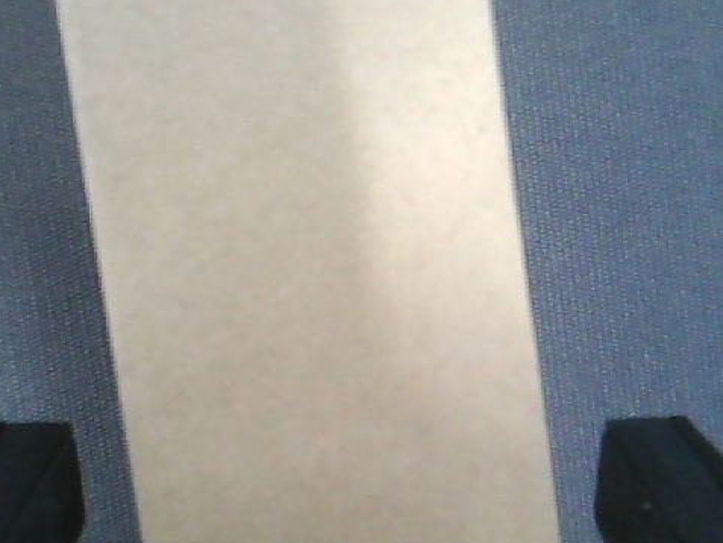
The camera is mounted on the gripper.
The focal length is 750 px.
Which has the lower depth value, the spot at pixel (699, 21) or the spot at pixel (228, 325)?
the spot at pixel (228, 325)
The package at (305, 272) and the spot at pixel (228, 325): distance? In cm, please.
1.2 cm
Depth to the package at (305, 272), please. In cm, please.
9.5 cm
